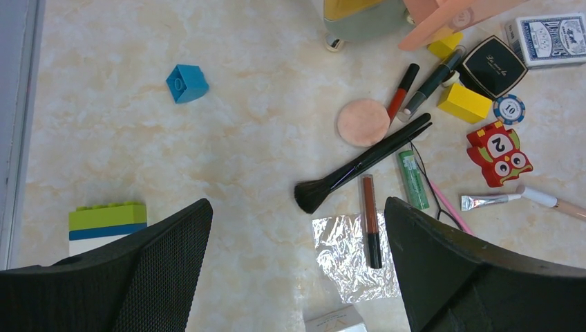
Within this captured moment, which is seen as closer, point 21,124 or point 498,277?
point 498,277

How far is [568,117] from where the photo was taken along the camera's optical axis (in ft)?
1.225

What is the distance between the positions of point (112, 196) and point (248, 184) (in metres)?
0.153

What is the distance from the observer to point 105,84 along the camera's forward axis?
0.353m

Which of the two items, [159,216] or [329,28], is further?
[159,216]

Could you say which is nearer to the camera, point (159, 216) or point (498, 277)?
point (498, 277)

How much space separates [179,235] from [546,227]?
1.376ft

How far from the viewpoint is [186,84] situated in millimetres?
323

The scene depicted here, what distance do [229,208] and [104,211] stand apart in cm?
12.4

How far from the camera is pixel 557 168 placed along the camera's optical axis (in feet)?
1.189

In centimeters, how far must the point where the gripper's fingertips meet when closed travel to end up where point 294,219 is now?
19.4

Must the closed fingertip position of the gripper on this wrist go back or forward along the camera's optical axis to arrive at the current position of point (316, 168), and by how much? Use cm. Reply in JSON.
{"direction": "forward", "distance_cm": 19.9}

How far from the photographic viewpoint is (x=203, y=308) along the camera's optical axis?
0.320 meters

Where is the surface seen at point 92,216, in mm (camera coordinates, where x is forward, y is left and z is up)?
(298, 207, -51)

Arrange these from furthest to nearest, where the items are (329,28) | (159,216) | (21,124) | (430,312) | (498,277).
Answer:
(21,124) → (159,216) → (329,28) → (430,312) → (498,277)

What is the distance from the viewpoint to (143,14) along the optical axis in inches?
14.51

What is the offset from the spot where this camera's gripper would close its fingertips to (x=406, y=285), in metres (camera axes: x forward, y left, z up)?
(-0.030, -0.044, -0.029)

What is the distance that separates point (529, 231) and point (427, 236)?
34.4cm

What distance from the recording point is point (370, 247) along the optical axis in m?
0.330

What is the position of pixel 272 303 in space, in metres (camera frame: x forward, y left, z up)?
(0.324, 0.028, -0.150)

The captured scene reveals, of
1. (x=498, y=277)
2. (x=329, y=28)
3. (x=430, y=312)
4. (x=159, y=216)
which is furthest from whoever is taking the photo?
(x=159, y=216)

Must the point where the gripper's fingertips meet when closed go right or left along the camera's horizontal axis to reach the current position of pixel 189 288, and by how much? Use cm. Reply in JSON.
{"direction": "left", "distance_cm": 4.3}

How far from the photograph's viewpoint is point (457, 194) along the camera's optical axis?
0.352m

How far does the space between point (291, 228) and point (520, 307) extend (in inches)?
11.25

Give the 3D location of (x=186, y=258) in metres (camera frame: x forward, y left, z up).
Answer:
(0.115, 0.043, -0.036)

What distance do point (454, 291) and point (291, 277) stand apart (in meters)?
0.266

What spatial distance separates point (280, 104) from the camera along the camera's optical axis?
1.176 ft
